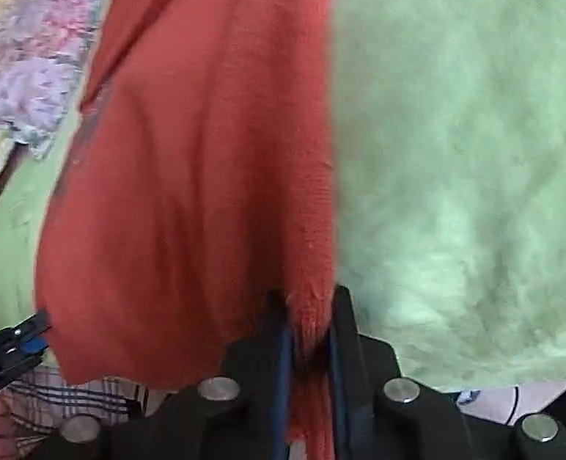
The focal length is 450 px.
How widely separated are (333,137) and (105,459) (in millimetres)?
80

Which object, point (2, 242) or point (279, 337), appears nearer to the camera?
point (279, 337)

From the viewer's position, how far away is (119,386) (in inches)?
11.41

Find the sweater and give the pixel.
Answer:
[221,114]

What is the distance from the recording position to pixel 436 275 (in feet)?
0.302

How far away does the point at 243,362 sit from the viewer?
0.090 m

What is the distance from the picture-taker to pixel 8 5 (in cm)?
73.2

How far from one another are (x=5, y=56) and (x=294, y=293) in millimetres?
849

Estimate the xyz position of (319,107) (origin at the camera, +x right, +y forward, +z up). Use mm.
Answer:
(8, 100, 28)

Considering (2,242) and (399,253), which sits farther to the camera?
(2,242)

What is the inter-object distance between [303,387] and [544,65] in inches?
3.41

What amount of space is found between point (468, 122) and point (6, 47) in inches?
35.22

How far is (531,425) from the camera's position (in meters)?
0.065

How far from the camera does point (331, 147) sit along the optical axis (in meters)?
0.099

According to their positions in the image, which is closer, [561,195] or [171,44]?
[561,195]

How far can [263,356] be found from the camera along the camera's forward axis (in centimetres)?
9.0

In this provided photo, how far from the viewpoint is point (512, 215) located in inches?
2.91

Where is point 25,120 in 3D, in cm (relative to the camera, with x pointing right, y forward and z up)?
(-46.3, 70.1, 18.5)
